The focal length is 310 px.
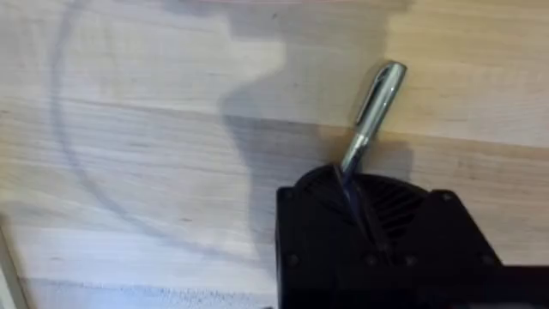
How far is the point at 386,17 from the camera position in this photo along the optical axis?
17.9 centimetres

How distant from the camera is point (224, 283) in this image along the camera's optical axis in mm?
234

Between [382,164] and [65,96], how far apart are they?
20.3 cm

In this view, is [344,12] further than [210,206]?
No

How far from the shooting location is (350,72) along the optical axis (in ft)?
0.617

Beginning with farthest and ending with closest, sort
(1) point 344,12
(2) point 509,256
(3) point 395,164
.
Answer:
(2) point 509,256, (3) point 395,164, (1) point 344,12

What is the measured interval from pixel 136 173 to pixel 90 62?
0.072 m

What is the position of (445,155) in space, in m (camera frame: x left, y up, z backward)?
(-0.115, 0.001, -0.206)

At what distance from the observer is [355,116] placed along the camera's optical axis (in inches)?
7.74

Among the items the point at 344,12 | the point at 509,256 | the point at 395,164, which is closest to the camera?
the point at 344,12

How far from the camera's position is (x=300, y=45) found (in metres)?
0.183

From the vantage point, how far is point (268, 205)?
0.215 metres

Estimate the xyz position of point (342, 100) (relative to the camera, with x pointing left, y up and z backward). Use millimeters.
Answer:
(-44, 35, -193)

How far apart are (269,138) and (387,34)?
0.303 ft

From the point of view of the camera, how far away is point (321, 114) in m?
0.196

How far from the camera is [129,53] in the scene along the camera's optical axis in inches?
7.20

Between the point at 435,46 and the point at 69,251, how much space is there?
0.277 metres

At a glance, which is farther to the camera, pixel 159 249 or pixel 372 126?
pixel 159 249

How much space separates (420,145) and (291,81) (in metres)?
0.094

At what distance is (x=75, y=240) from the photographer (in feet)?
0.720

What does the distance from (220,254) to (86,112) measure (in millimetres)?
129

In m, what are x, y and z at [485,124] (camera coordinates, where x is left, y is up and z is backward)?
(-0.137, 0.021, -0.201)
